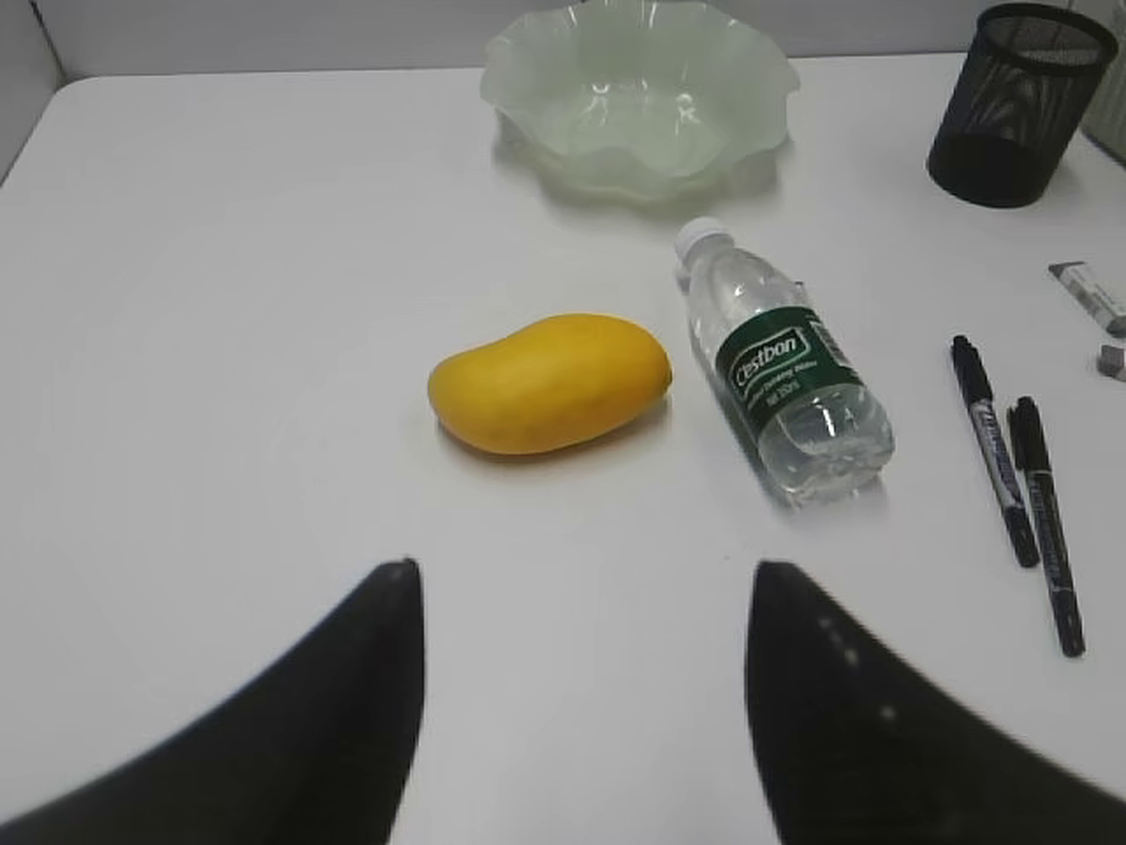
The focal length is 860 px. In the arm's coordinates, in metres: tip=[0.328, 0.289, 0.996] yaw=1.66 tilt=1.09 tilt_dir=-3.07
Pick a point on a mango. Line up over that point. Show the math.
Mango: pixel (549, 381)
Going straight down, the gripper lands: below the image
Offset right in the image ≈ -0.004 m
Offset up in the image ≈ 0.216 m
Image right, in the arm's axes = (cos(yaw), sin(yaw)) = (cos(1.66), sin(1.66)) = (-0.089, 0.996)
Image up, in the arm's axes = (-sin(yaw), cos(yaw)) = (-0.996, -0.089)
Move = offset right × image right + offset up × image up = -0.004 × (-0.089, 0.996) + 0.216 × (-0.996, -0.089) = (-0.215, -0.023) m
New position = tip + move = (0.328, 0.289) + (-0.215, -0.023) = (0.113, 0.266) m
Length of the move = √((-0.215)² + (-0.023)²) = 0.216 m
Lined up before the move (within 0.02 m)? 0.216 ≥ 0.02, so no
